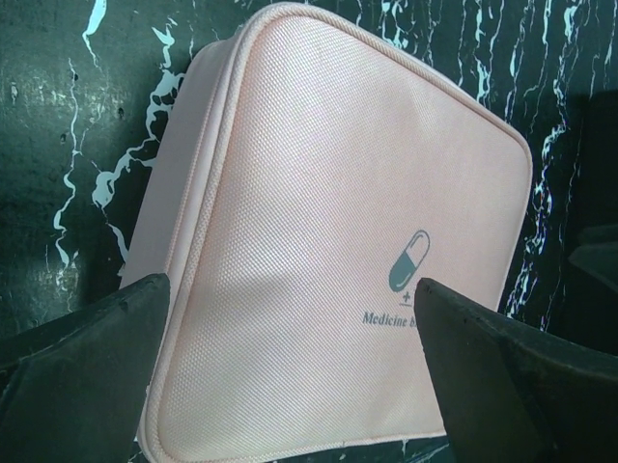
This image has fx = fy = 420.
The estimated depth of the medicine kit at [330, 213] from the camera is 20 cm.
From the lens, the point at [433, 319] is about 13 cm away.
The camera sees the point at [346, 76] at a depth of 19 cm.
The camera depth at the point at [214, 191] is 16 cm.
